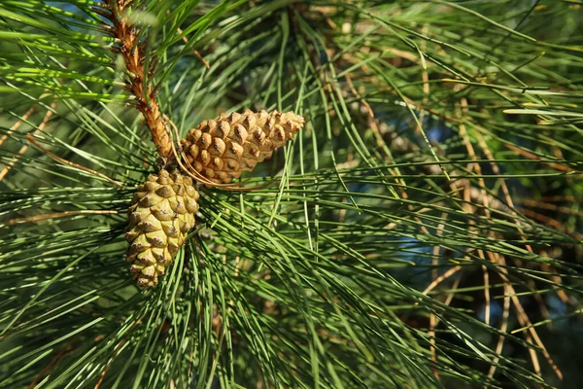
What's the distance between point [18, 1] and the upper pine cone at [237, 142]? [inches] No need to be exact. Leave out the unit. 6
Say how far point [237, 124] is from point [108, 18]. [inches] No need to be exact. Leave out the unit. 4
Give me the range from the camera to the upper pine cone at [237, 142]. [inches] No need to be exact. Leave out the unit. 25
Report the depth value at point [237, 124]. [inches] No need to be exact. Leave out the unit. 25
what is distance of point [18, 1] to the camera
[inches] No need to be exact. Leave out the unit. 23
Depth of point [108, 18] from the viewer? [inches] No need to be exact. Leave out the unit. 24
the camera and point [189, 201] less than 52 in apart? Yes.
